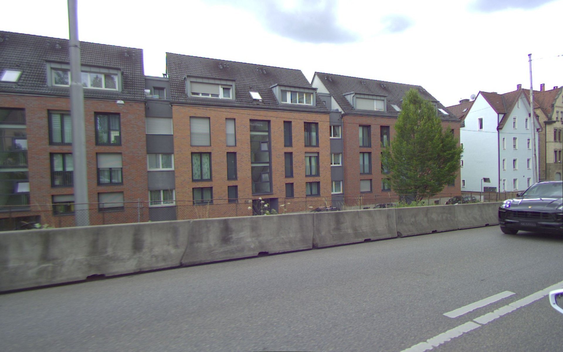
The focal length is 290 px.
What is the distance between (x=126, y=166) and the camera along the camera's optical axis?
2122 cm

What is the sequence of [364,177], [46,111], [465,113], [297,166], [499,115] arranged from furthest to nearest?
[465,113] → [499,115] → [364,177] → [297,166] → [46,111]

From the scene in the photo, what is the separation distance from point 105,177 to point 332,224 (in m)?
19.8

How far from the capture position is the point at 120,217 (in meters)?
21.1

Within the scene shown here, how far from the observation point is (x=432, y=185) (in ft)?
51.5

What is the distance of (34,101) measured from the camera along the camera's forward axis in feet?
62.1

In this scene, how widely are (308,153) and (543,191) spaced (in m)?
19.4

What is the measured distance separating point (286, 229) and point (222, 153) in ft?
60.6

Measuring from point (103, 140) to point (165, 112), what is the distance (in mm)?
4854

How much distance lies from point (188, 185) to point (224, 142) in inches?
180

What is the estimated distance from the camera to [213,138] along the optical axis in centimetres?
2385

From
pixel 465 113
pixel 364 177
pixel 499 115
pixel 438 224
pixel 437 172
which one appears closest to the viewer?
pixel 438 224

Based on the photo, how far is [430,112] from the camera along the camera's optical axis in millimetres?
16237

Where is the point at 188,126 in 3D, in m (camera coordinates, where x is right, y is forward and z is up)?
(-7.62, 22.99, 3.96)

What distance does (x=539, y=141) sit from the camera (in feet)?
152

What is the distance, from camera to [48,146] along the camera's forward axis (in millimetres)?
19296

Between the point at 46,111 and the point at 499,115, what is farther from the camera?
the point at 499,115

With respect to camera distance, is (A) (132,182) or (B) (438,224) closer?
(B) (438,224)

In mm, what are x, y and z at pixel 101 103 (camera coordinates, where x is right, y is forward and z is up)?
(-12941, 20471, 5065)

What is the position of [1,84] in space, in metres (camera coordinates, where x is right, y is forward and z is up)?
(-17.98, 18.36, 5.76)

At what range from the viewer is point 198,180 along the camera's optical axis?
23.4 meters

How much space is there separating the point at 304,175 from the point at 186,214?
36.6 ft
